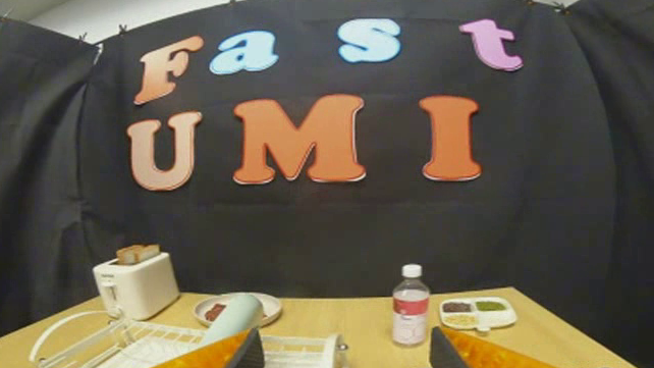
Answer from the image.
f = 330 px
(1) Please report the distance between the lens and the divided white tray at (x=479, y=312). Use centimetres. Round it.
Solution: Close to 57 centimetres.
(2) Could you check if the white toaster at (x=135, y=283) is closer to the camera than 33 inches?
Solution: Yes.
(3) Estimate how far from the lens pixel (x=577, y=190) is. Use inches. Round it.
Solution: Roughly 28 inches from the viewpoint.
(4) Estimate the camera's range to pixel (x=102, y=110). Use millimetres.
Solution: Around 893 millimetres.
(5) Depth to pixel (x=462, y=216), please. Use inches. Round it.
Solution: About 30 inches.
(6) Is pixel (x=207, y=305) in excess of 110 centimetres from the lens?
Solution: No.
